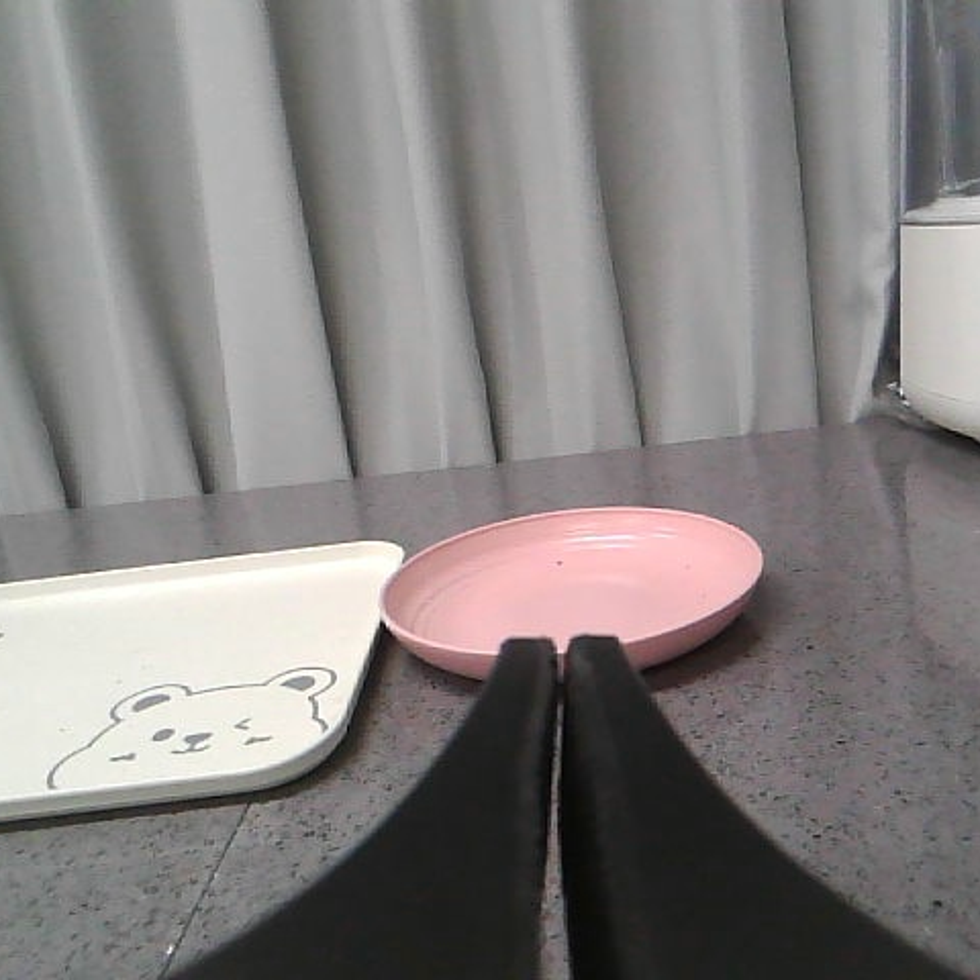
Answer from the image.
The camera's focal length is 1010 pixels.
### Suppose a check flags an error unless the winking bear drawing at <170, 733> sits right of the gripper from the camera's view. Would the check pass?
No.

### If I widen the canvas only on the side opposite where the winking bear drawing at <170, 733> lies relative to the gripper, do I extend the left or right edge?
Right.

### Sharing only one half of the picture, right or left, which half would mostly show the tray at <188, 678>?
Left.

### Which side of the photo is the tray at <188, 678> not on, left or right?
Right.

